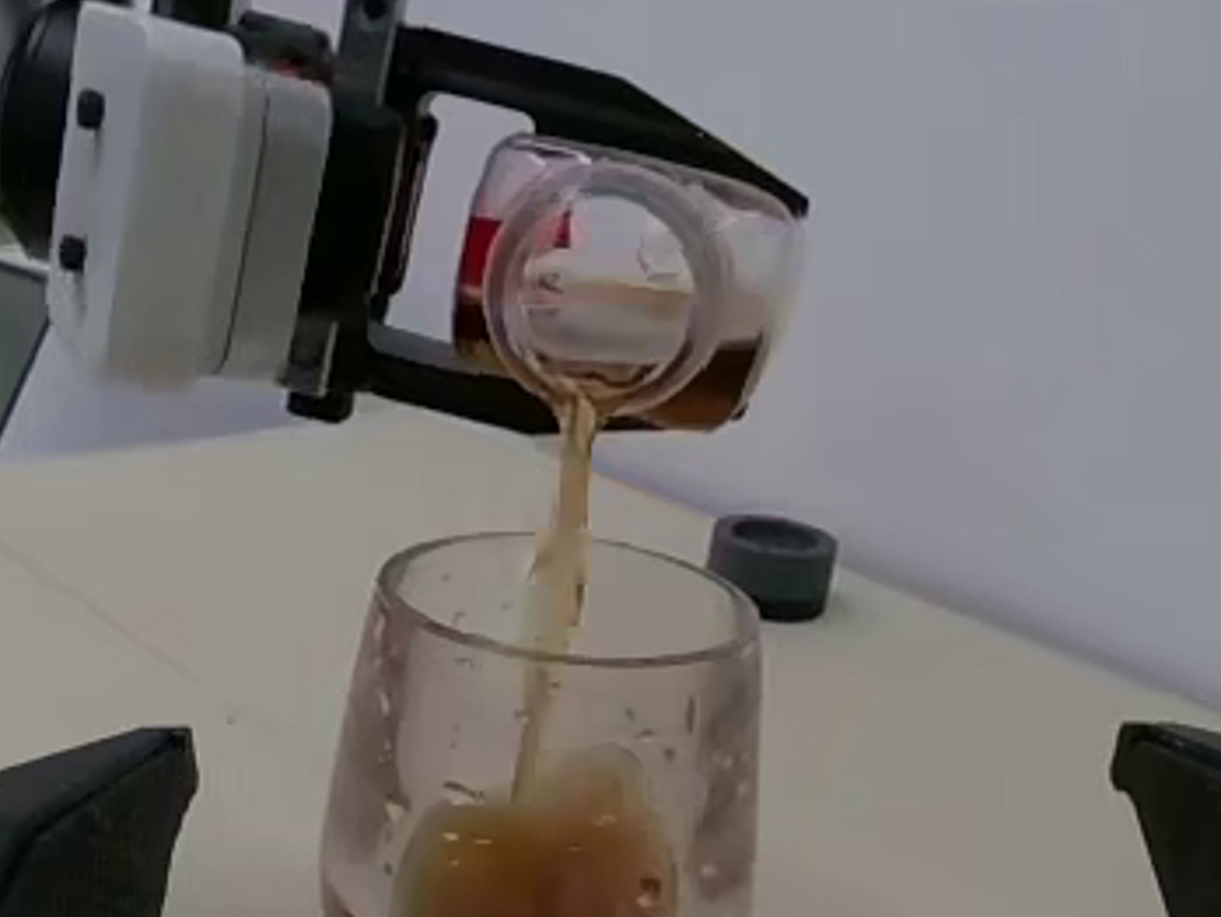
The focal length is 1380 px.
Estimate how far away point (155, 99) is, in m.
0.179
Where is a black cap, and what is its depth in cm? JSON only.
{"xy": [781, 561], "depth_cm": 67.2}
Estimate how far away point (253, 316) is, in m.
0.198
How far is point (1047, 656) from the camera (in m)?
0.702
